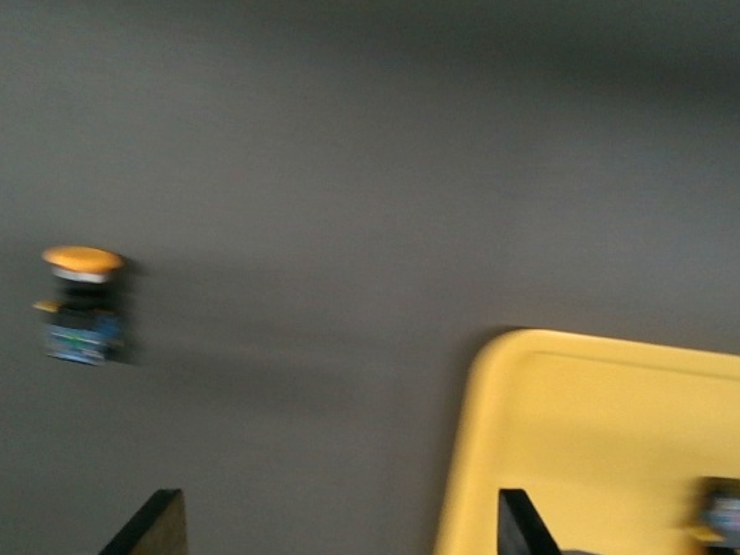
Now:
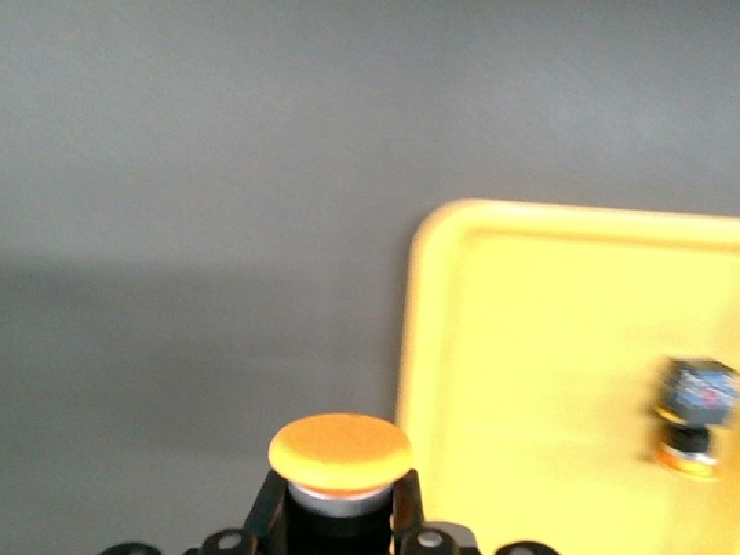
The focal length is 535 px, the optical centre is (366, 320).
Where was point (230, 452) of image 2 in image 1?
[280, 532]
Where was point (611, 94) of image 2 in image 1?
[667, 237]
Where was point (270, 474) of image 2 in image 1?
on the gripper
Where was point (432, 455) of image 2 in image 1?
[473, 549]
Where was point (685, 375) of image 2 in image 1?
[721, 497]
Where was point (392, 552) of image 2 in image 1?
moved
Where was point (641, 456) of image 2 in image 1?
out of view
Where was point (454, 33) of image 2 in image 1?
[527, 174]
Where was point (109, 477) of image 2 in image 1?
hidden
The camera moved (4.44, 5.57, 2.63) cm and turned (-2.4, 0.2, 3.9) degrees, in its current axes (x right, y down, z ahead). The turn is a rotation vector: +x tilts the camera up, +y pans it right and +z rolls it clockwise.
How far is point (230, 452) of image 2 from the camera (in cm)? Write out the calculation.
In image 1: (280, 532)
Lens distortion: small
Corrected for the turn = (280, 532) rotated by (2.4, -0.2, -3.9) degrees = (293, 512)
Disparity in x = 293 - 230 = 63 px
Pixels from centre = 293 - 366 = -73 px
Depth = (focal length * move right - pixels from centre * move ahead) / disparity = (535 * 4.44 - (-73) * 2.63) / 63 = (2375.4 - (-191.99)) / 63 = 2567.39 / 63 = 40.8 cm
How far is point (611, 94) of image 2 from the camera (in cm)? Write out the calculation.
In image 1: (667, 237)
Lens distortion: small
Corrected for the turn = (667, 237) rotated by (2.4, -0.2, -3.9) degrees = (660, 194)
Disparity in y = 194 - 94 = 100 px
Pixels from centre = 194 - 320 = -126 px
Depth = (focal length * move down - pixels from centre * move ahead) / disparity = (535 * 5.57 - (-126) * 2.63) / 100 = (2979.95 - (-331.38)) / 100 = 3311.33 / 100 = 33.1 cm
